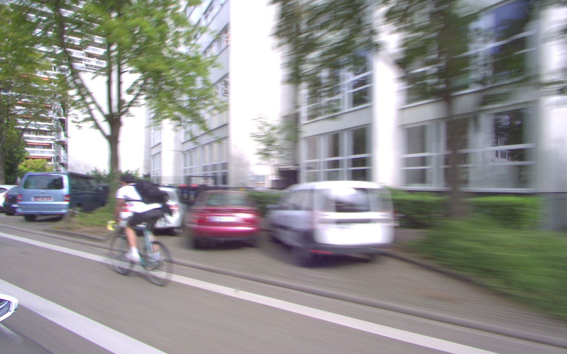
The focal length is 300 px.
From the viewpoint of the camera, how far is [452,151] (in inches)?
254

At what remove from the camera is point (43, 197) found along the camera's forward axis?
38.5ft

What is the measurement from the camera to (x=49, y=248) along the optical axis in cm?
702

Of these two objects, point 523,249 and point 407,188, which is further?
point 407,188

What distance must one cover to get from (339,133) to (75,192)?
12424 millimetres

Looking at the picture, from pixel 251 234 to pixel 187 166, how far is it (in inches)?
858

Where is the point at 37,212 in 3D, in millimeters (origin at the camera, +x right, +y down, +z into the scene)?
(-9336, 1309, 11221)

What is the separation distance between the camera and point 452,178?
6412mm

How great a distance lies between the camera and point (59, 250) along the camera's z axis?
6820 millimetres

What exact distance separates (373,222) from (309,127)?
12.8 meters

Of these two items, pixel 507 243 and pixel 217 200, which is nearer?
pixel 507 243

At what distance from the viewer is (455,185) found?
251 inches

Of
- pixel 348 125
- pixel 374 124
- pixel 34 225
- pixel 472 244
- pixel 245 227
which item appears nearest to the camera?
pixel 472 244

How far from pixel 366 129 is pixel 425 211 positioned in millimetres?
6156

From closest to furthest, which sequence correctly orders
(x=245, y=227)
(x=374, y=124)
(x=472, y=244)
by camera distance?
1. (x=472, y=244)
2. (x=245, y=227)
3. (x=374, y=124)

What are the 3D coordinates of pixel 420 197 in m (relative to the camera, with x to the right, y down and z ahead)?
(5.10, 0.72, 11.12)

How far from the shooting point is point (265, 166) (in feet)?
61.8

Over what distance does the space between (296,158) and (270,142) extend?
14.8ft

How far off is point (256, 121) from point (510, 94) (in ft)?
46.9

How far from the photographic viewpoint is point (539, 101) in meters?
9.94

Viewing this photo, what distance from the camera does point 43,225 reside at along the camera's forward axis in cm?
1055

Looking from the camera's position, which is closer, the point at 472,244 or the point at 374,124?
the point at 472,244

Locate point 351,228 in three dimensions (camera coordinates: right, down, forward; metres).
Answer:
(1.22, 0.89, 5.33)
